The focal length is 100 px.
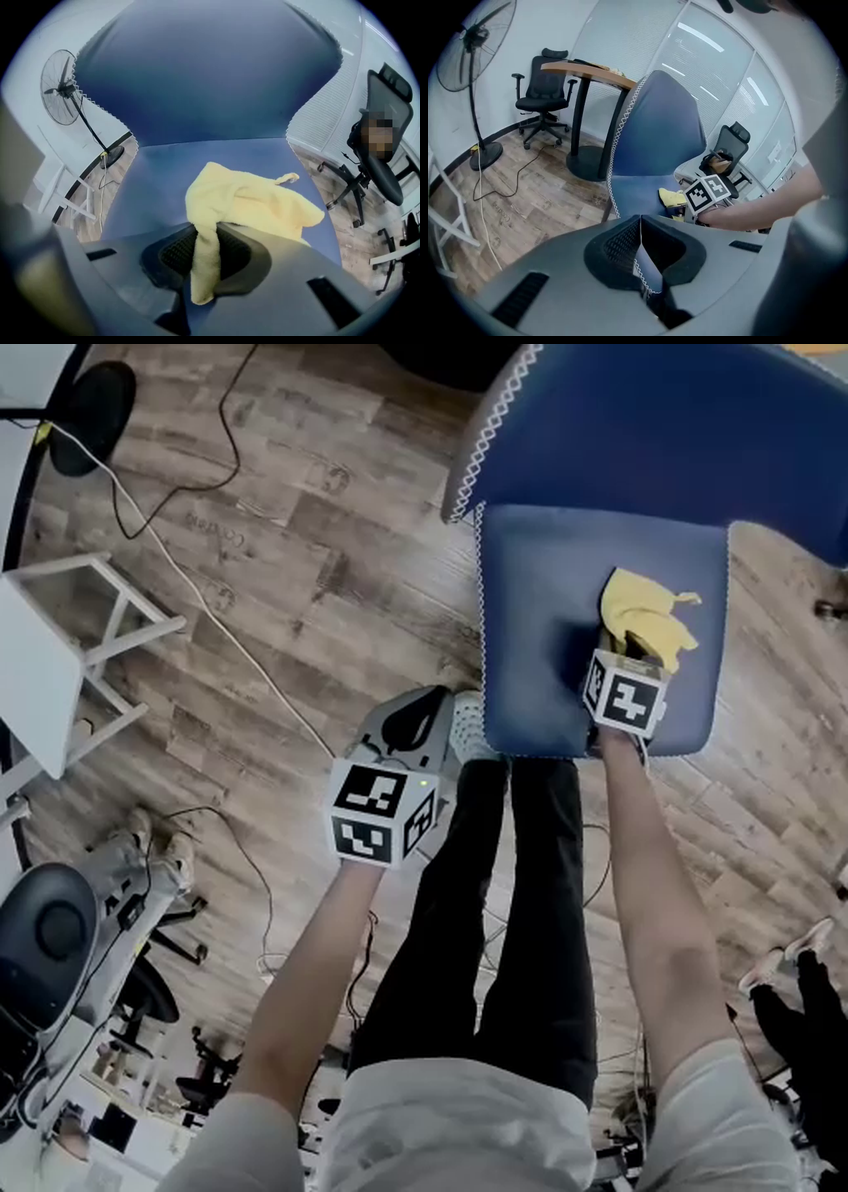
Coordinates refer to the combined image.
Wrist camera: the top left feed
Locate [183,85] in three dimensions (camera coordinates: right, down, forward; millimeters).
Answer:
(-42, -131, 124)

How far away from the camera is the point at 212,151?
0.619ft

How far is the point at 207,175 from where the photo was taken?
130mm

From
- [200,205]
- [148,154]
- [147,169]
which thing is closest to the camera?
[200,205]

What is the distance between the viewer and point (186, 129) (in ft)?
0.593

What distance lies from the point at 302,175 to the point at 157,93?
289 millimetres

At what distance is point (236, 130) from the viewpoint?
18.4cm

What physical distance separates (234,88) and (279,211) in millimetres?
187

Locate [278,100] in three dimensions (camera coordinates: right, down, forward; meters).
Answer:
(0.121, -0.126, 0.133)

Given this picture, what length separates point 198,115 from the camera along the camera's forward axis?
160mm

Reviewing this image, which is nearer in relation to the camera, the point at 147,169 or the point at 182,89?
the point at 182,89

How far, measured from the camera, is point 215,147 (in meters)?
0.193

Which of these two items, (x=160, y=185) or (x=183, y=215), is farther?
(x=160, y=185)

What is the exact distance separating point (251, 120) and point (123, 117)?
254 millimetres

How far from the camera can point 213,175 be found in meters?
0.129

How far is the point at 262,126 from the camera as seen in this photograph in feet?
0.577

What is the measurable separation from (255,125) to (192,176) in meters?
0.154

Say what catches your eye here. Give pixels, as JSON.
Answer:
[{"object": "pedestal fan", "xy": [60, 88]}]
